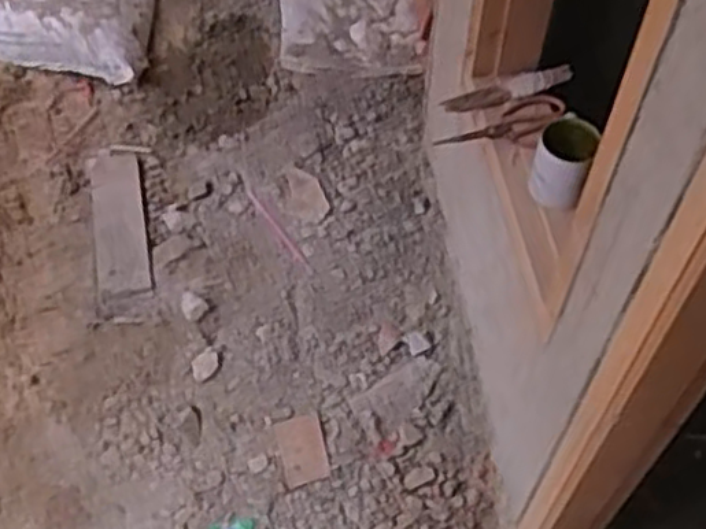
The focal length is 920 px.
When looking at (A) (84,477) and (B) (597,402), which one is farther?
(A) (84,477)

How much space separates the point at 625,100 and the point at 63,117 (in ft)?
5.156

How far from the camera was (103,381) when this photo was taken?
170.3 centimetres

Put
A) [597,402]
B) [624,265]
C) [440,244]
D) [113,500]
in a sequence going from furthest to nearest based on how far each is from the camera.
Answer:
[440,244] > [113,500] > [597,402] > [624,265]

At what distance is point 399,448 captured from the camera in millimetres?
1657

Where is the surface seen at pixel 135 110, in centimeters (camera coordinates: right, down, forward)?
(-51.0, -36.0, 214.4)

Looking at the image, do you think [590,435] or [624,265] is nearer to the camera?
[624,265]

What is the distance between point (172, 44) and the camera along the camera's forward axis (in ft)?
7.242

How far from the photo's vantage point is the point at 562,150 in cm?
123.7

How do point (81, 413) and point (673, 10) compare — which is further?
point (81, 413)

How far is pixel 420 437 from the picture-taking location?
1.672 metres

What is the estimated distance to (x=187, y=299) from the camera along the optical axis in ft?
5.997

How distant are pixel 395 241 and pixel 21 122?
0.915 m

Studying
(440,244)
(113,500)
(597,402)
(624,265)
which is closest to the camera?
(624,265)

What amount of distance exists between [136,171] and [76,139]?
0.570 ft

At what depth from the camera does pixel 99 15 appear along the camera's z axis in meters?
2.120

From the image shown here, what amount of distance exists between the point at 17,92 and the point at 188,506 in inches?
43.85

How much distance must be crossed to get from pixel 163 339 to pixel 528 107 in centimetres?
82.1

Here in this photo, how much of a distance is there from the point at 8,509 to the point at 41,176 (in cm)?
75.9

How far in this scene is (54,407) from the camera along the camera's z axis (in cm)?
166.6

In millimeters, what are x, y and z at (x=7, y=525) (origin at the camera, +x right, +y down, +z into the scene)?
(-581, 439, 1542)

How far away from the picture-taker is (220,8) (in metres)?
2.246

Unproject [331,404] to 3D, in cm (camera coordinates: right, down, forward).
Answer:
(-4.1, 25.9, 169.3)
